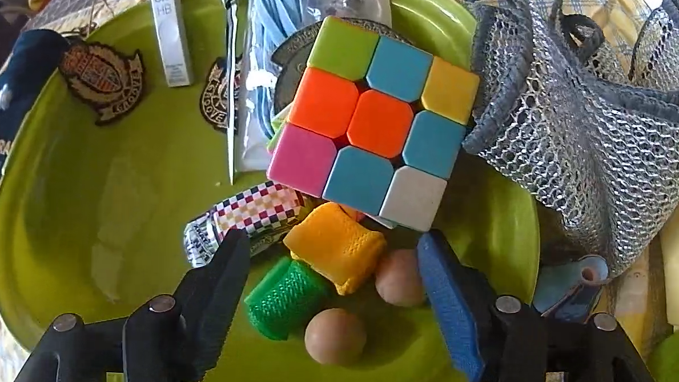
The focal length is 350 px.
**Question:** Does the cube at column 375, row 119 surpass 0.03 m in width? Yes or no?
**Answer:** yes

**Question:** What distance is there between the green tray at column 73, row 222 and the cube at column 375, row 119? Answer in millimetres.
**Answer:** I get 198 mm.

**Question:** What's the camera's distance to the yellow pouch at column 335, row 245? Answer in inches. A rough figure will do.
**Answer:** Maybe 5 in.

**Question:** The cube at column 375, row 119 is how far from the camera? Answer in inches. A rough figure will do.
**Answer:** It's 4 in away.

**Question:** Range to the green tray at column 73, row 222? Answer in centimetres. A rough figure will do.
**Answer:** 18 cm, roughly.

